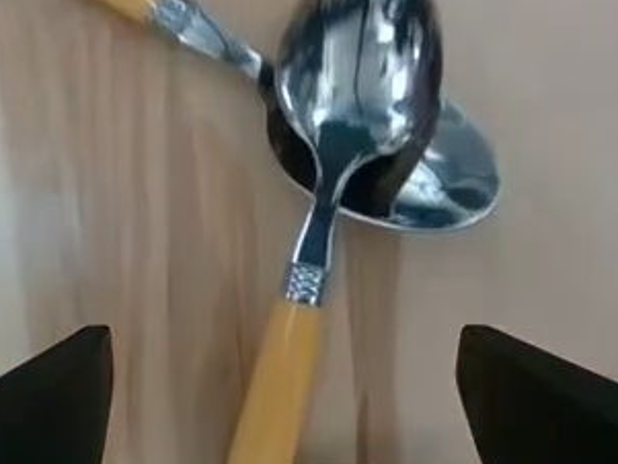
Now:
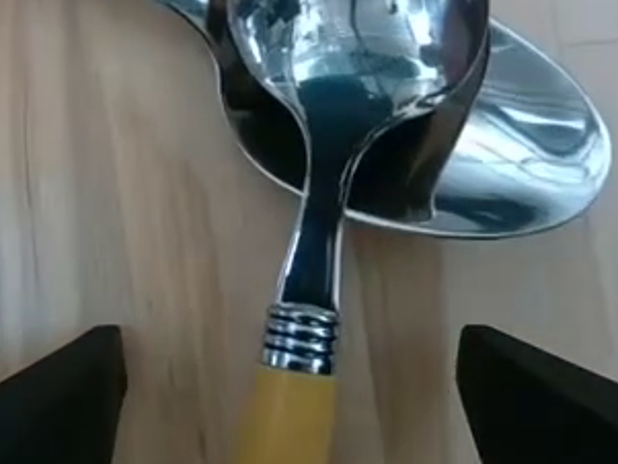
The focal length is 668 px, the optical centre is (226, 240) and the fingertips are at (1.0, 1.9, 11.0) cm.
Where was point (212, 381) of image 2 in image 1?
[247, 305]
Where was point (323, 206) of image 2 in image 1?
[323, 208]
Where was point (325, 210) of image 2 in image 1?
[324, 211]
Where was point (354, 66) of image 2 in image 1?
[352, 114]
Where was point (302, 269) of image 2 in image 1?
[309, 243]
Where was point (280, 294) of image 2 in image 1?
[295, 257]
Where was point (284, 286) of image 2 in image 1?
[298, 252]
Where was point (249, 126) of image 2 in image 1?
[282, 151]
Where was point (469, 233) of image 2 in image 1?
[413, 228]
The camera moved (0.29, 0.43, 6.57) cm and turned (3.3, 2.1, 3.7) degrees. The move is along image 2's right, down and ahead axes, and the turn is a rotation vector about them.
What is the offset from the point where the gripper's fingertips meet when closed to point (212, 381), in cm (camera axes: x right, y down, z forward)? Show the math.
Same point in image 1: (247, 305)
Lens distortion: small
Without the rotation = (247, 305) rotated by (-3.3, -2.1, -3.7) degrees = (228, 343)
Disparity in y = 343 - 381 = -38 px
Pixels from centre = 343 - 240 = 103 px
Depth = (focal length * move down - pixels from centre * move ahead) / disparity = (668 * 0.43 - 103 * 6.57) / (-38) = (287.24 - 676.71) / (-38) = -389.47 / (-38) = 10.2 cm
Right of the camera = (x - centre x) * depth / focal length = (212 - 226) * 10.2 / 668 = -0.2 cm
Down from the camera = (y - centre y) * depth / focal length = (381 - 240) * 10.2 / 668 = 2.2 cm
Offset = (right, down, depth) - fingertips = (-0.2, 2.2, 10.2) - (1.0, 1.9, 11.0) = (-1.2, 0.3, -0.8) cm
Is that point where the fingertips would close? yes
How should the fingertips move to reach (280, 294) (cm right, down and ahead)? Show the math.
Same point in image 1: (295, 257)
Lens distortion: small
Without the rotation = (295, 257) rotated by (-3.3, -2.1, -3.7) degrees = (273, 292)
Disparity in x = 273 - 280 = -7 px, too small to triangulate
Depth by eye ~ 9.5 cm
Right of the camera = (x - centre x) * depth / focal length = (280 - 226) * 9.5 / 668 = 0.8 cm
Down from the camera = (y - centre y) * depth / focal length = (294 - 240) * 9.5 / 668 = 0.8 cm
Offset = (right, down, depth) - fingertips = (0.8, 0.8, 9.5) - (1.0, 1.9, 11.0) = (-0.2, -1.1, -1.5) cm
Is that point where the fingertips would close? maybe
